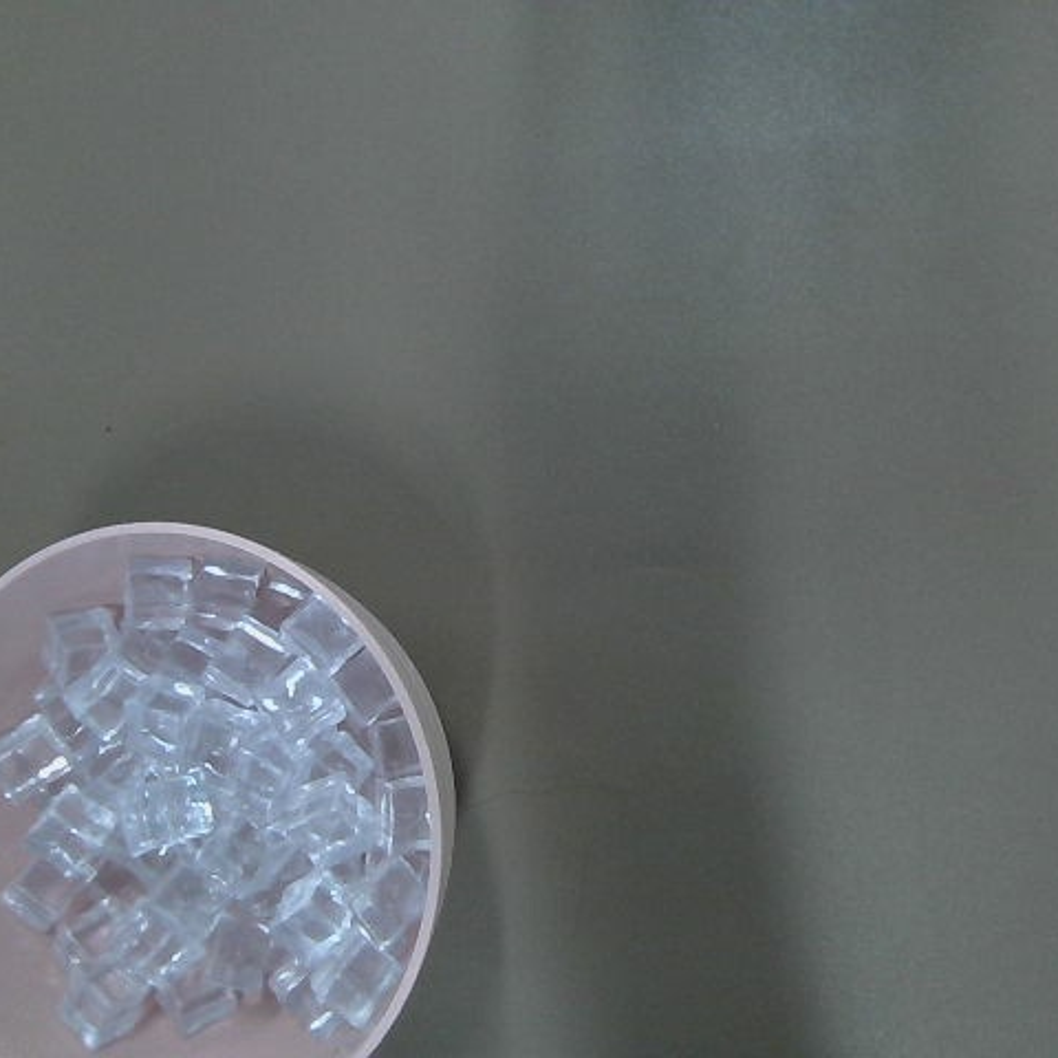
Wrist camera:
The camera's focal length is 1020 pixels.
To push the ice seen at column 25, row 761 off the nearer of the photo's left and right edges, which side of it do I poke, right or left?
Right
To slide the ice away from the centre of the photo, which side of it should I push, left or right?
Right
